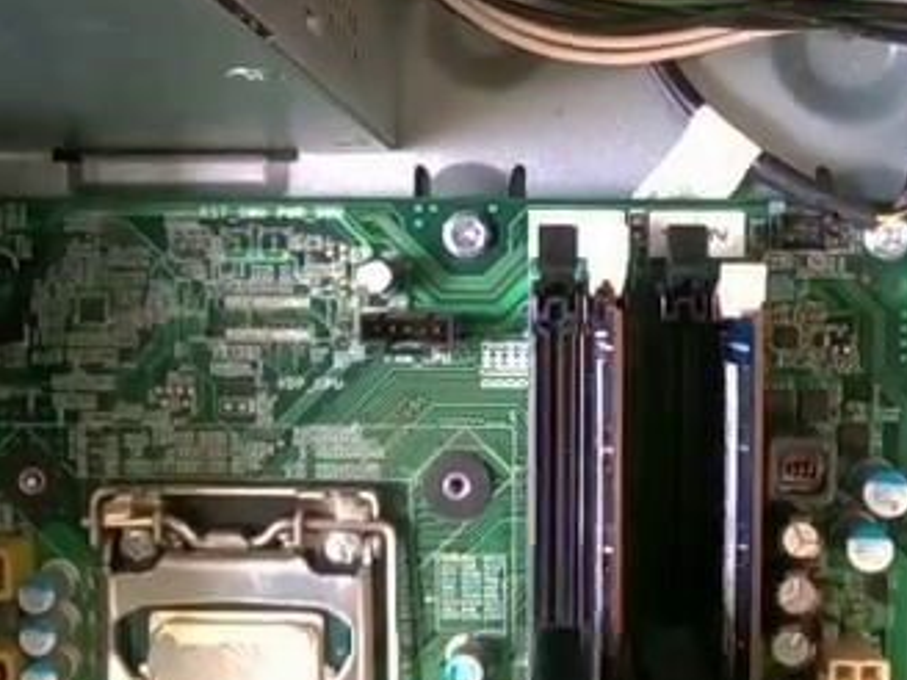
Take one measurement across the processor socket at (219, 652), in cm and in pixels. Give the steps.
True span ≈ 5.1 cm
Endpoints: (105, 661), (397, 640)
Span in the image = √((397 - 105)² + (661 - 640)²) = 293 px
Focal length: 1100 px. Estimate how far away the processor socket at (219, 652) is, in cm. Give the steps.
Distance = focal length · true span / span in the image = 1100 · 5.1 / 293 = 19.1 cm
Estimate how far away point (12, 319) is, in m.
0.19
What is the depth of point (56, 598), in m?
0.19
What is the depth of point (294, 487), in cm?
19.1
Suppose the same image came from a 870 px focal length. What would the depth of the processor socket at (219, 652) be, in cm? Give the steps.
Distance = focal length · true span / span in the image = 870 · 5.1 / 293 = 15.1 cm
